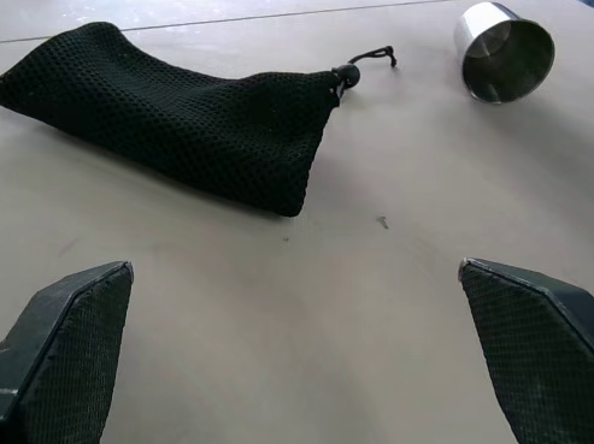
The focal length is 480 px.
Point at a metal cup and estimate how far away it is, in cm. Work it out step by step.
Location: (506, 52)
Opposite edges: (454, 33), (543, 80)
Size in the image = √((543 − 454)² + (80 − 33)²) = 101 px
True size ≈ 7.2 cm
Depth = focal length × true size ÷ size in the image = 480 × 7.2 ÷ 101 = 34.2 cm
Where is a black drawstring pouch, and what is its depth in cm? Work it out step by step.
Location: (239, 141)
Opposite edges: (31, 52), (319, 141)
Size in the image = √((319 − 31)² + (141 − 52)²) = 301 px
True size ≈ 13.6 cm
Depth = focal length × true size ÷ size in the image = 480 × 13.6 ÷ 301 = 21.7 cm
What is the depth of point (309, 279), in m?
0.18
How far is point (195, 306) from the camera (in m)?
0.17
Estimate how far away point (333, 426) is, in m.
0.14
